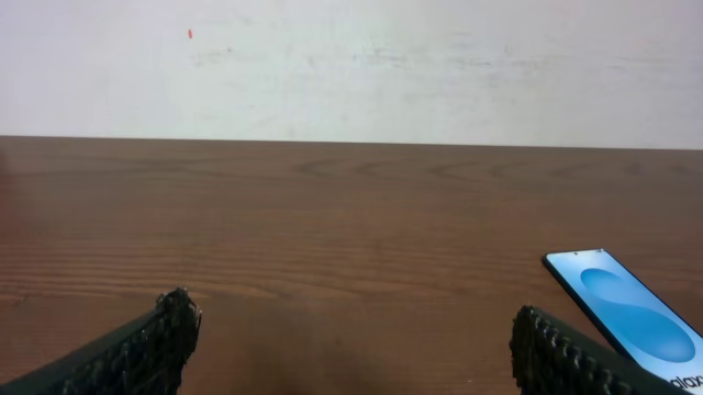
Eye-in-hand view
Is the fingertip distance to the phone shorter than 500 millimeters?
yes
